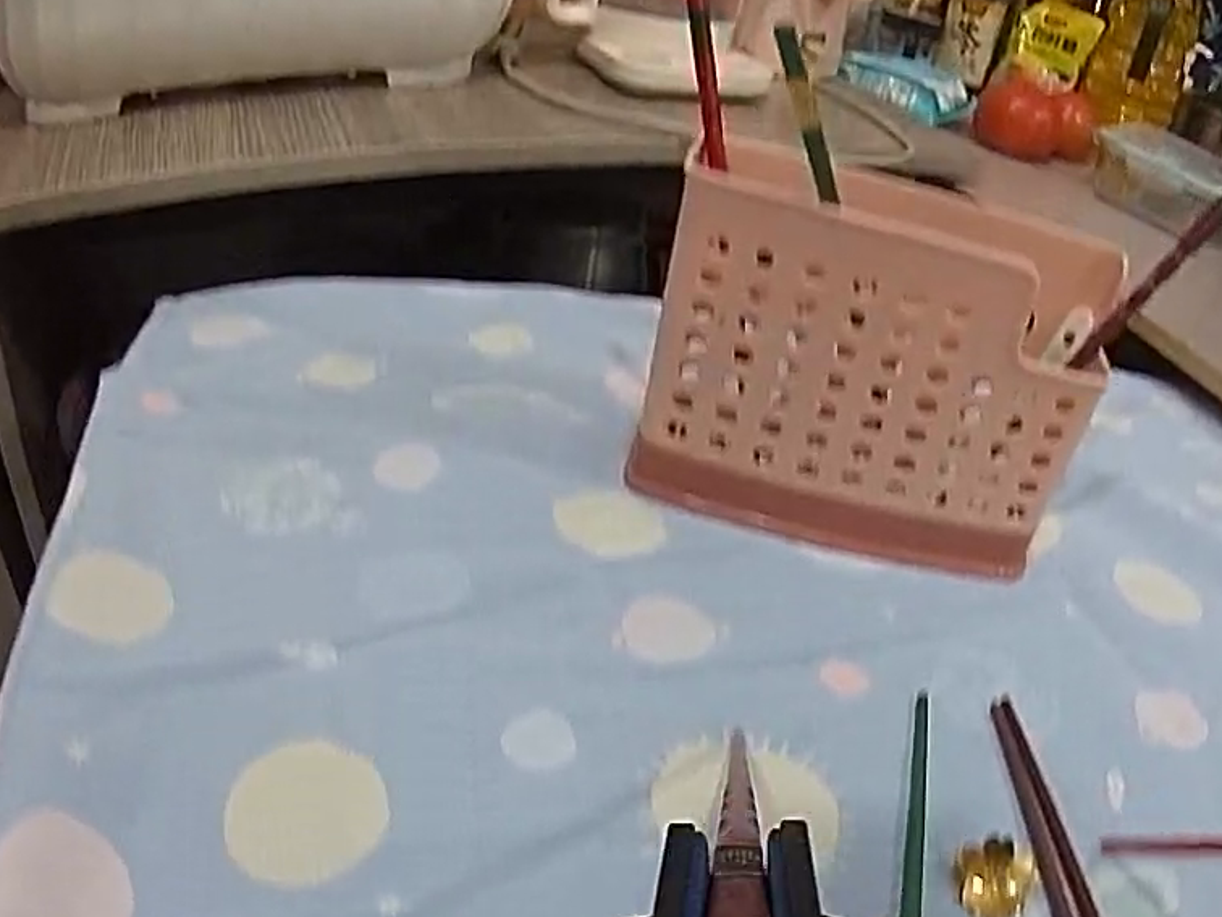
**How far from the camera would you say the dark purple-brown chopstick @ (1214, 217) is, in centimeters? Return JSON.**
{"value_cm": 37.7}

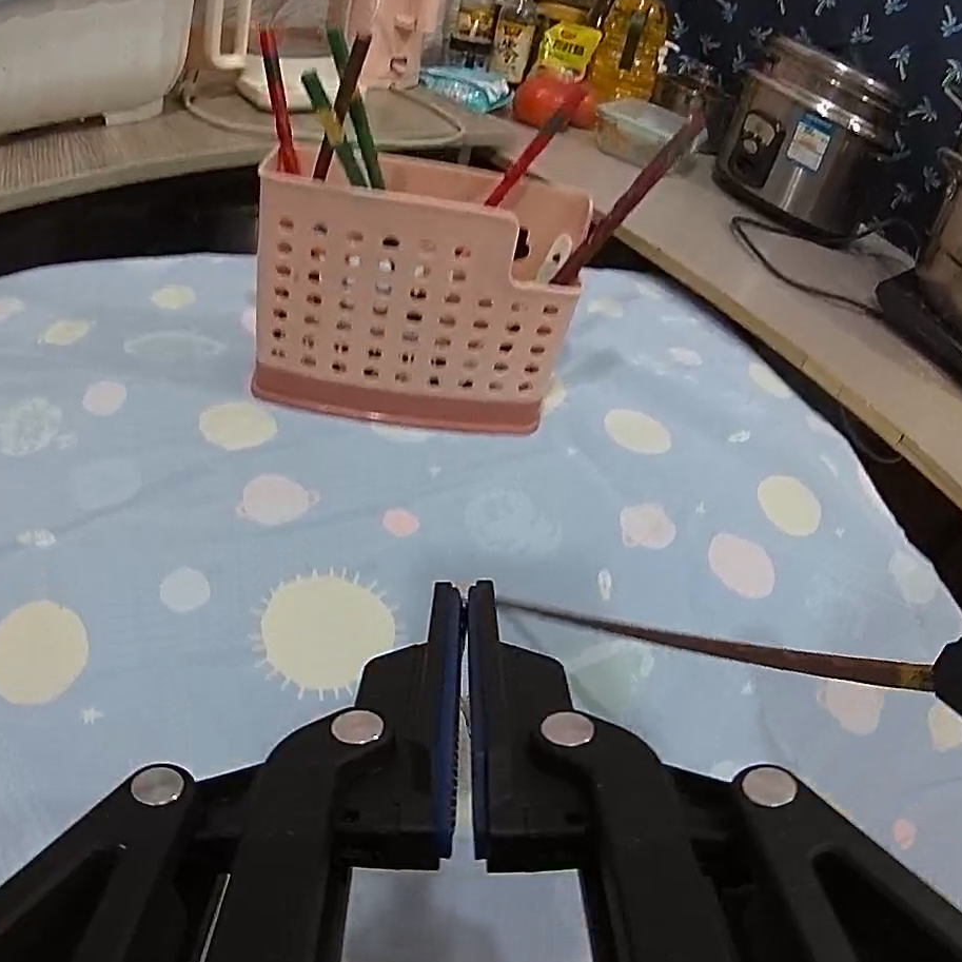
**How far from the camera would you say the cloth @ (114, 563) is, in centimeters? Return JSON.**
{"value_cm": 28.0}

